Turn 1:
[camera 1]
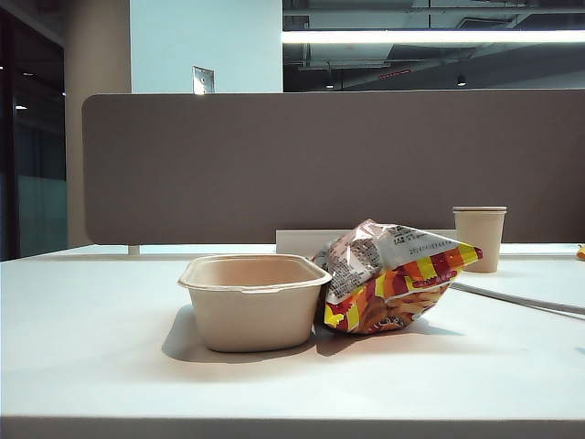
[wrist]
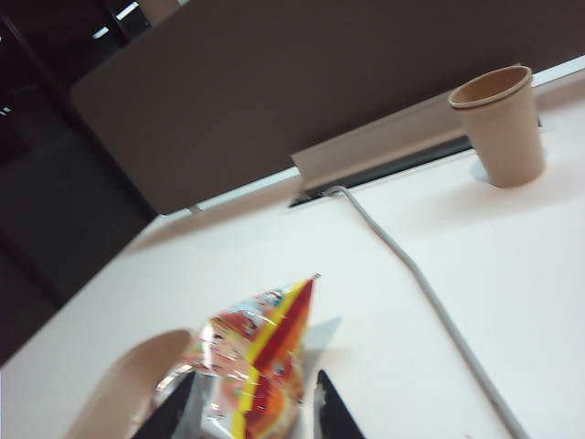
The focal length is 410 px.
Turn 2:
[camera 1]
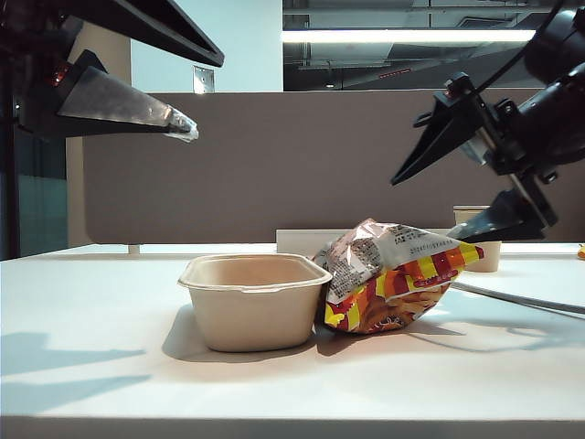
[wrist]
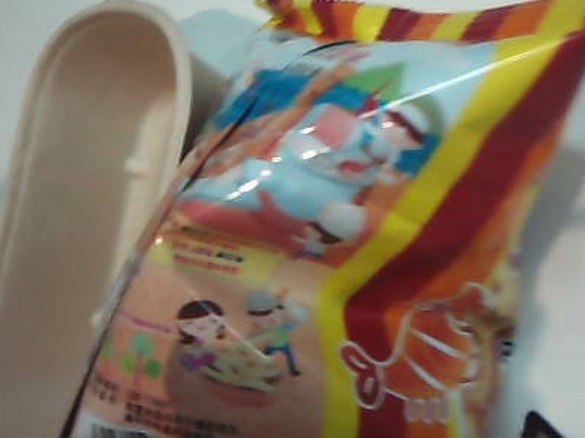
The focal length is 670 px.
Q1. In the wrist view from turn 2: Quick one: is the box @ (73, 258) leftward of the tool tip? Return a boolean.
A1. True

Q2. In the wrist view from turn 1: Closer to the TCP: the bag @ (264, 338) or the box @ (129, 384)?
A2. It's the bag.

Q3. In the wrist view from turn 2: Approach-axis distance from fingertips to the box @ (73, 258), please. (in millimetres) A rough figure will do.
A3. 160 mm ahead.

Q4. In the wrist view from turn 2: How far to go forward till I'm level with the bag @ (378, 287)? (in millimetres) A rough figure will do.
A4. That'd be 37 mm.

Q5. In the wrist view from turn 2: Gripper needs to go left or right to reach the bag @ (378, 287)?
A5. Right!

